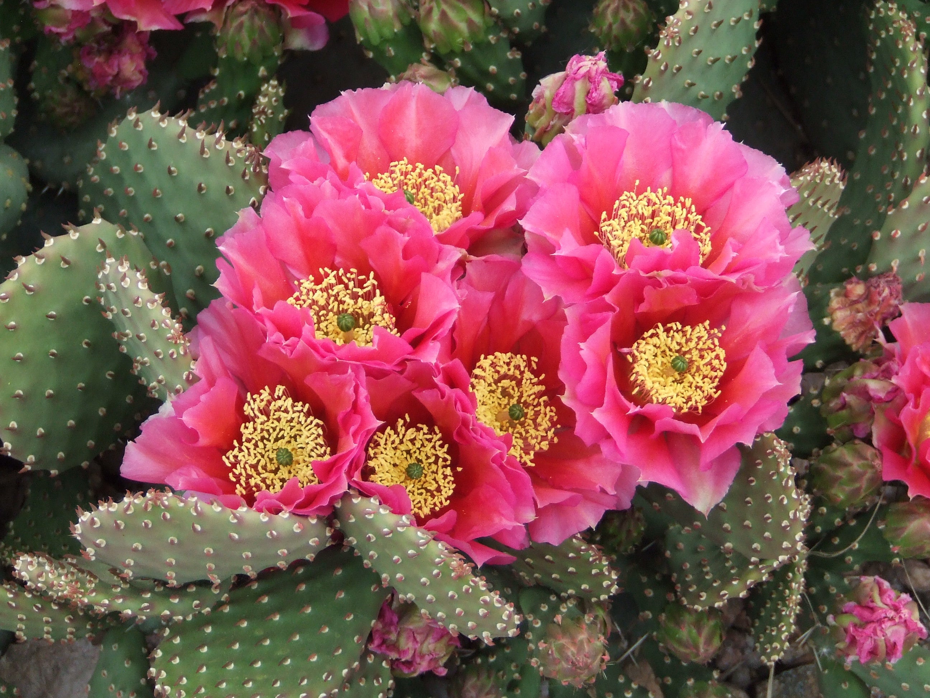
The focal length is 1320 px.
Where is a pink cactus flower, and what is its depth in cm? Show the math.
Position in the image: (657, 203)
Edges: (535, 203), (792, 203)
Size in the image = 792 - 535 = 257 px
True size ≈ 7.8 cm
Distance from the camera = focal length × true size / size in the image = 1320 × 7.8 / 257 = 40.1 cm
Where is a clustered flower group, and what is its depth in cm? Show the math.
Position in the image: (490, 320)
Edges: (146, 423), (806, 246)
Size in the image = √((806 - 146)² + (423 - 246)²) = 683 px
True size ≈ 20.8 cm
Distance from the camera = focal length × true size / size in the image = 1320 × 20.8 / 683 = 40.2 cm
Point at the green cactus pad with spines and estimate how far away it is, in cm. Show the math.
Position in the image: (192, 538)
Edges: (75, 534), (324, 541)
Size in the image = √((324 - 75)² + (541 - 534)²) = 249 px
True size ≈ 7.1 cm
Distance from the camera = focal length × true size / size in the image = 1320 × 7.1 / 249 = 37.6 cm
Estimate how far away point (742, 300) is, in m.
0.39
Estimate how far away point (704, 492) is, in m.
0.40
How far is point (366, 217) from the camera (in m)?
0.39
